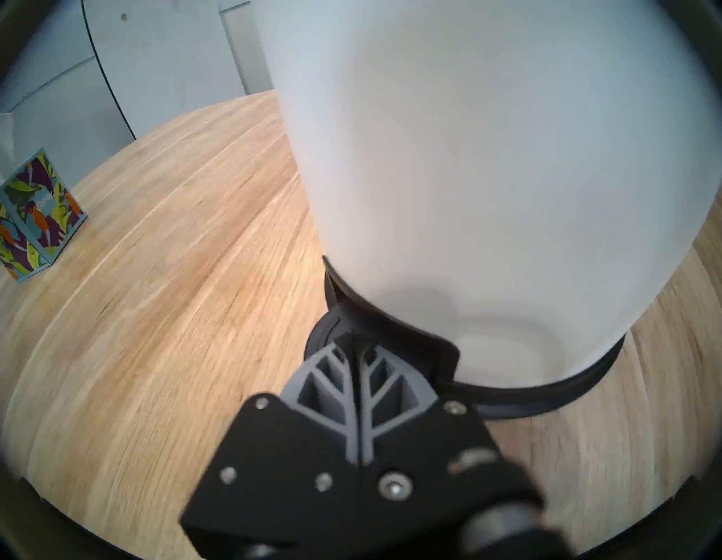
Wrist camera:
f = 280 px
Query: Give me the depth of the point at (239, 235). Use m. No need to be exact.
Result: 0.23 meters
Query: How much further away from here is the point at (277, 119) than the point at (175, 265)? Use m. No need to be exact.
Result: 0.25 meters
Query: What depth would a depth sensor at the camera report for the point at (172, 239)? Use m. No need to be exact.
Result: 0.25 meters
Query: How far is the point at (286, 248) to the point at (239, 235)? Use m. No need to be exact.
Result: 0.05 meters
